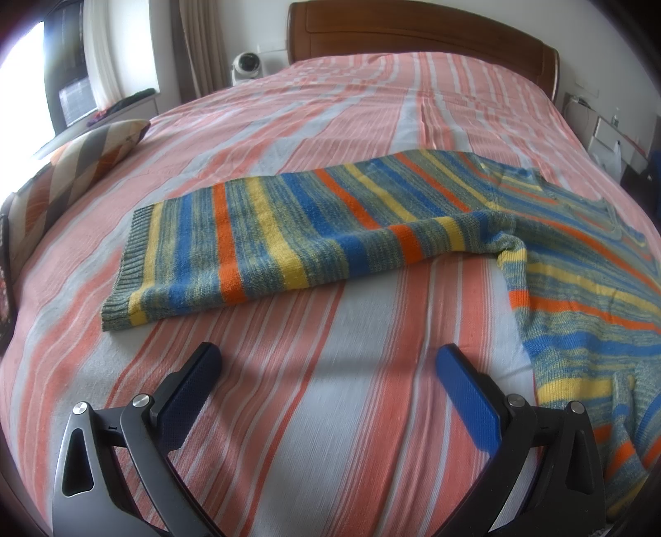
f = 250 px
- which farther the spot at pixel (x=306, y=168) vs the spot at pixel (x=327, y=299): the spot at pixel (x=306, y=168)
- the spot at pixel (x=507, y=131) distance from viewpoint: 39 centimetres
- less depth (the spot at pixel (x=432, y=368) vs the spot at pixel (x=245, y=191)): the spot at pixel (x=432, y=368)
- the spot at pixel (x=464, y=176) observed depth: 20 centimetres
- Euclidean distance the spot at pixel (x=306, y=168) to the spot at pixel (x=327, y=299): 13 centimetres
- the spot at pixel (x=381, y=416) z-depth: 8 centimetres
- dist the spot at pixel (x=432, y=368) to the spot at pixel (x=507, y=131): 57 centimetres
